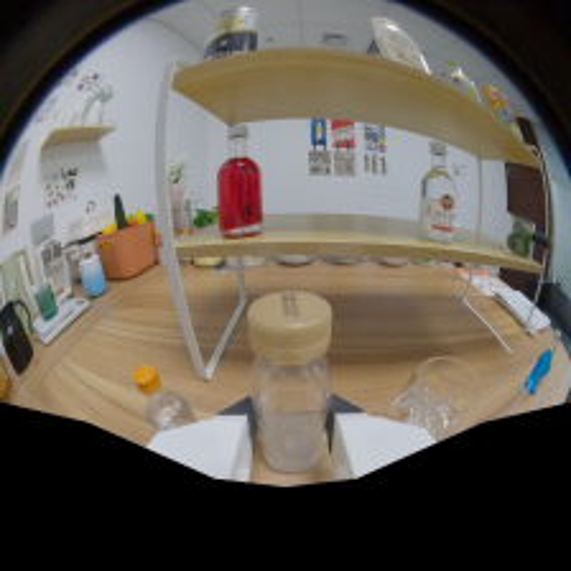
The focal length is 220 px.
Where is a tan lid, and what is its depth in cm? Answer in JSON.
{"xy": [289, 322], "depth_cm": 8.1}
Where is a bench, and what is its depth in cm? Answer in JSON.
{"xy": [115, 370], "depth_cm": 22.7}
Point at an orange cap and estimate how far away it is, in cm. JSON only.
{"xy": [149, 378], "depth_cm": 11.5}
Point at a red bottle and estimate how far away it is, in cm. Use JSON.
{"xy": [240, 192], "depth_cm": 16.2}
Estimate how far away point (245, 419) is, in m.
0.090
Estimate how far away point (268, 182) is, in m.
1.827
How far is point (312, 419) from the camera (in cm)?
9.2
